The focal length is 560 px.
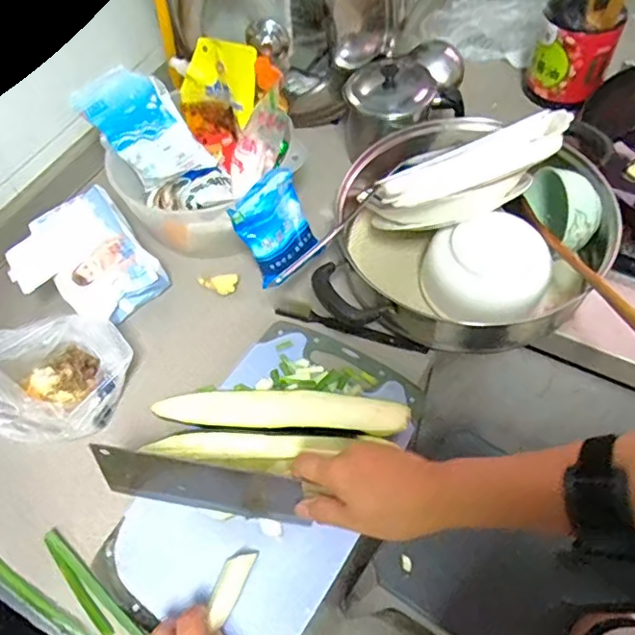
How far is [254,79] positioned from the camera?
0.71m

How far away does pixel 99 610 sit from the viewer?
1.723 feet

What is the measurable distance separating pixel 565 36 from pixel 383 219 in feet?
1.22

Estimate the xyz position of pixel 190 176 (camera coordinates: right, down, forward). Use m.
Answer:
(-0.172, -0.190, 0.752)

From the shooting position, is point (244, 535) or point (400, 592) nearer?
point (244, 535)

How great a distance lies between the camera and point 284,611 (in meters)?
0.52

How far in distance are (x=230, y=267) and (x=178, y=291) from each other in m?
0.07

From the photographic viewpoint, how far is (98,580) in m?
0.54

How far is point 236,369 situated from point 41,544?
26.1cm

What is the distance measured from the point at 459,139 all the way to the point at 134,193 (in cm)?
45.5

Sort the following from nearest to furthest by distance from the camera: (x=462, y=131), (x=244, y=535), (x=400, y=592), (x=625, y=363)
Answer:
(x=244, y=535) → (x=625, y=363) → (x=462, y=131) → (x=400, y=592)

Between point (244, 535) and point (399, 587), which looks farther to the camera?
point (399, 587)

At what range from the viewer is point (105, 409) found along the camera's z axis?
622 millimetres

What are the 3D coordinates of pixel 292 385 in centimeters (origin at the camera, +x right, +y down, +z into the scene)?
(-2.8, 7.6, 62.3)

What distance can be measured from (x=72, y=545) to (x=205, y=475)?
6.93 inches

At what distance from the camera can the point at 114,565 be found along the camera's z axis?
545 mm

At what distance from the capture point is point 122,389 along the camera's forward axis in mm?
647

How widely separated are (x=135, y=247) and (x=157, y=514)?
307 millimetres

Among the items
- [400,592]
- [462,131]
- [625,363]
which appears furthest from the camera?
[400,592]

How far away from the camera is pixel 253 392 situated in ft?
2.02

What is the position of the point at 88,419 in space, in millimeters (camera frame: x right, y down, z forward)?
(-243, 107, 591)

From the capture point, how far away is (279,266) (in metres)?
0.69

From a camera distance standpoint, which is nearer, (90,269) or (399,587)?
(90,269)
